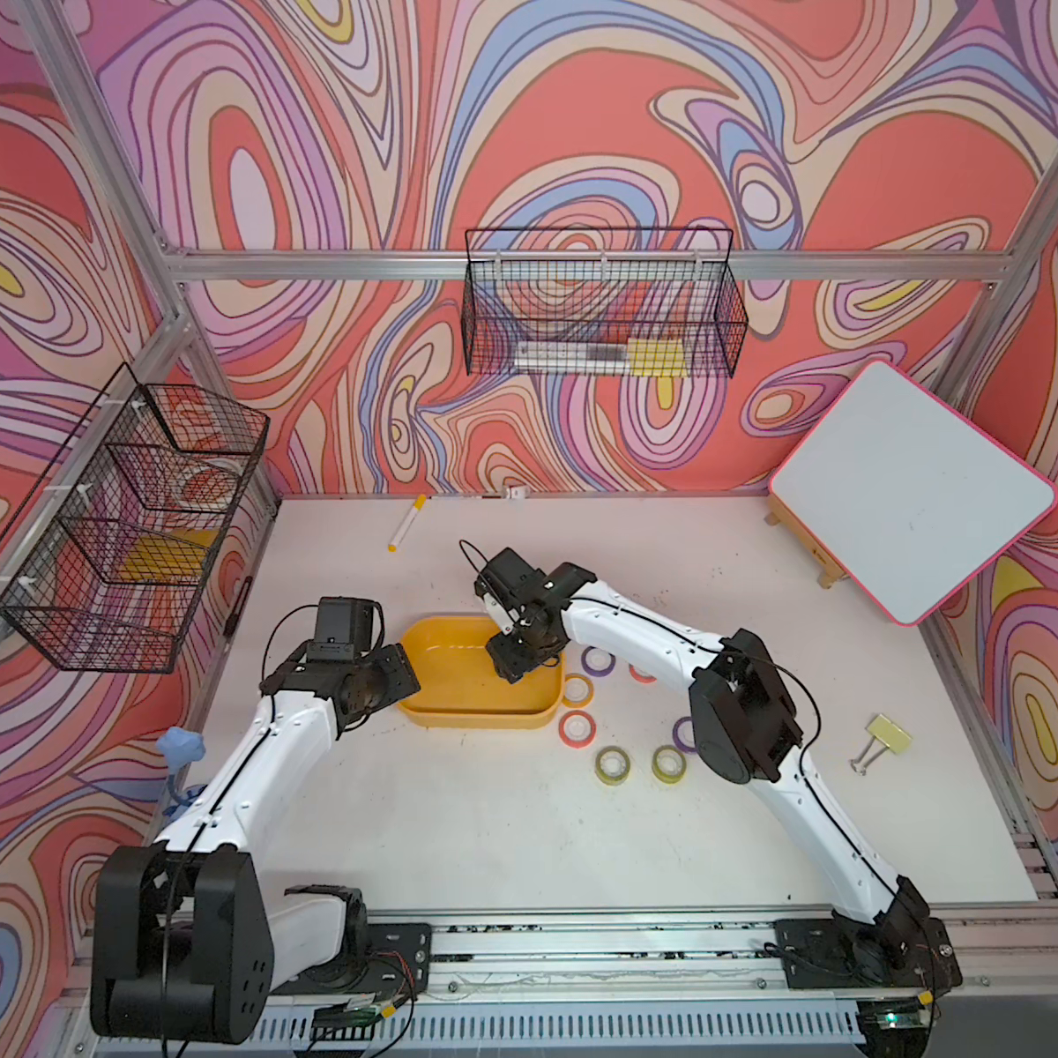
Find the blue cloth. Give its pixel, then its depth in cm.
(181, 748), 67.0 cm
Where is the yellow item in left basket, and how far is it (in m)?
(168, 555), 0.725 m
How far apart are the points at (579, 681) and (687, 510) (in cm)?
41.0
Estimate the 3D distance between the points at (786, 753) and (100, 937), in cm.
56.2
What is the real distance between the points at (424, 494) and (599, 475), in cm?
33.5
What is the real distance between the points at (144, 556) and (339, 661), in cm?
27.2
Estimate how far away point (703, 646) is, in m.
0.625
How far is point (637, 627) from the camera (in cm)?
66.9
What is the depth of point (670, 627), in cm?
65.4
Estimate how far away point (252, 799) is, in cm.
47.2
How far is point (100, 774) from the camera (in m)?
0.793
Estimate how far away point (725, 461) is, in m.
1.208
